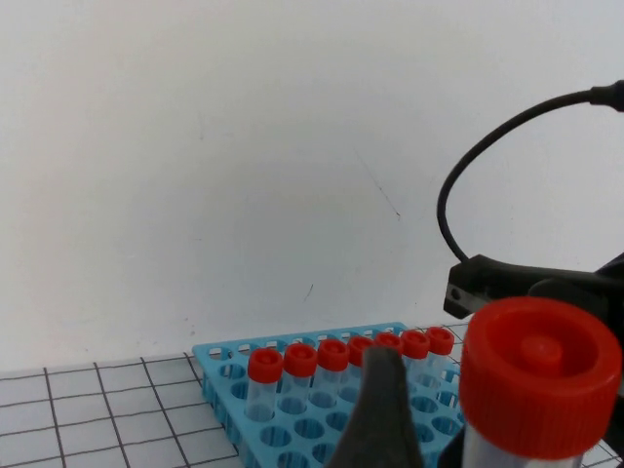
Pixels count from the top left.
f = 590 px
Can you tell how far point (43,150) is from the camera?
approximately 0.570m

How far away from the viewer does point (213,375) sit?
approximately 0.615m

From this vantage point, how far off is the blue rack at (292,429)?
approximately 0.546m

If I'm looking through this camera, how far away is point (431,217)?
approximately 0.808m

Which one is less deep in the scene, point (467,54) or point (432,424)?
point (432,424)

Camera distance of point (395,209)?
approximately 0.776m

